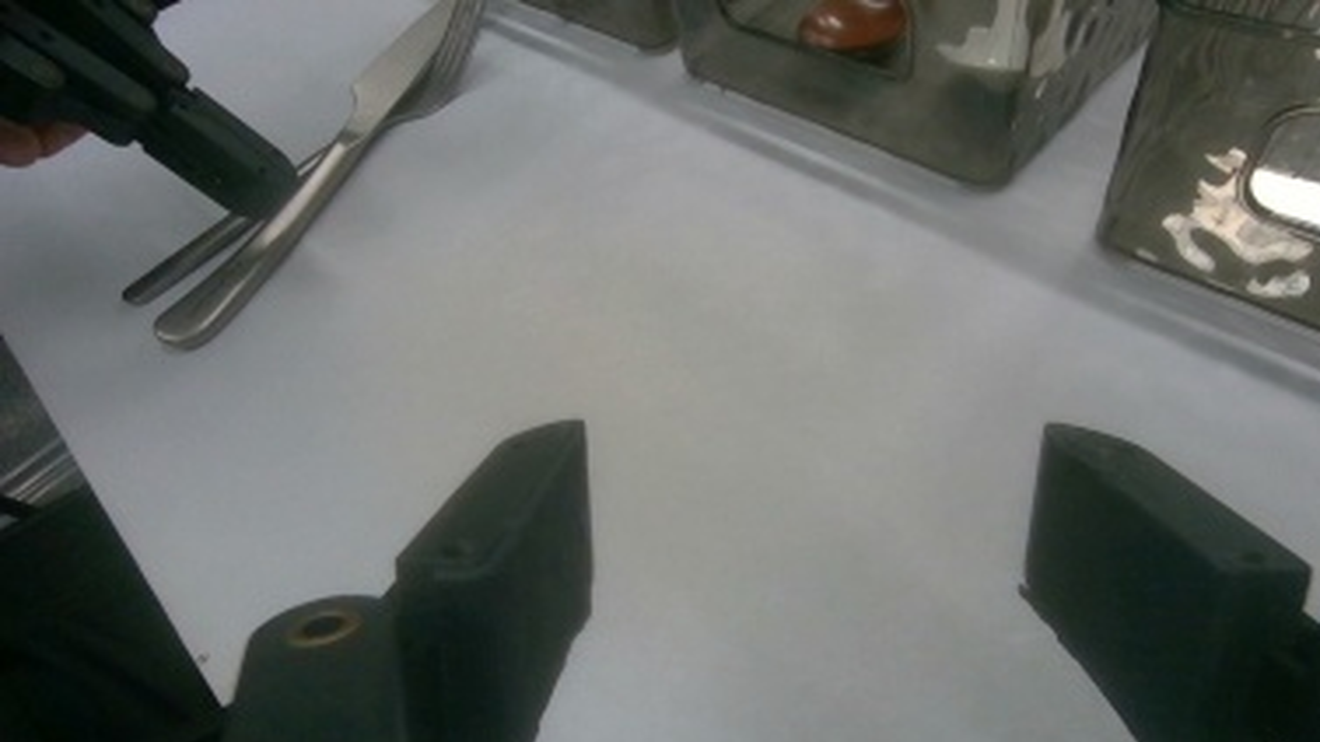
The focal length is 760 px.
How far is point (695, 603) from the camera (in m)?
0.19
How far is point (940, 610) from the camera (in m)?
0.18
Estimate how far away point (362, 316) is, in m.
0.27
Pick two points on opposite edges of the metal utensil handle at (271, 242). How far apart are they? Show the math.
True size: about 11.2 cm
Edge pixels: (168, 346), (366, 148)
Apparent size = sqrt((366 - 168)^2 + (346 - 148)^2) = 280 px
